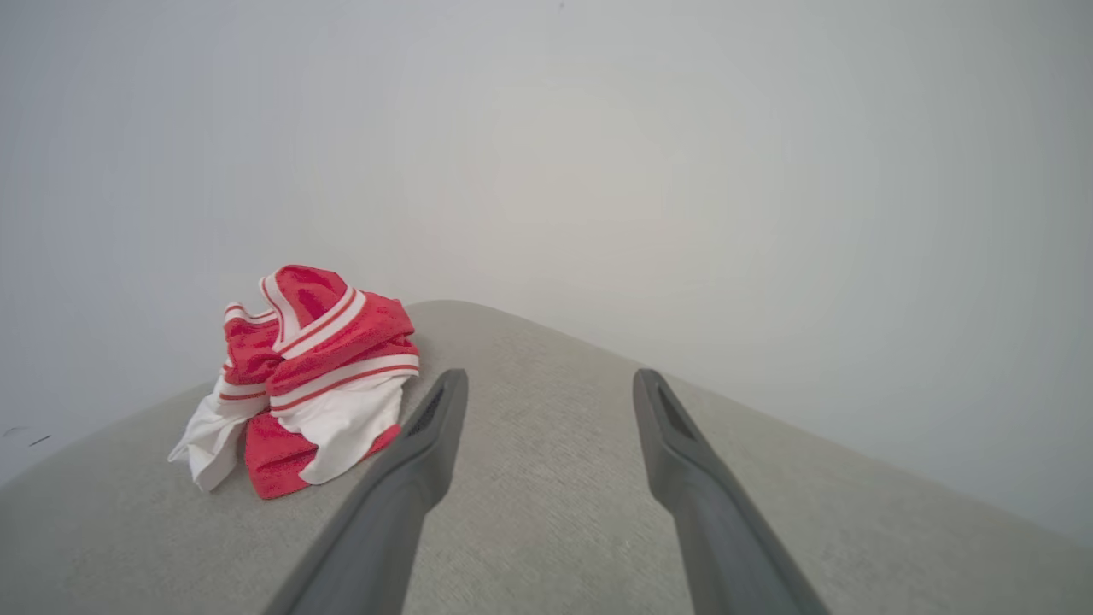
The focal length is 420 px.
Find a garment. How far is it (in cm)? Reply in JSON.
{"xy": [308, 376], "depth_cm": 29.9}
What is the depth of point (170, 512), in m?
0.270
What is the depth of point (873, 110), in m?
0.354
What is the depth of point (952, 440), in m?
0.393
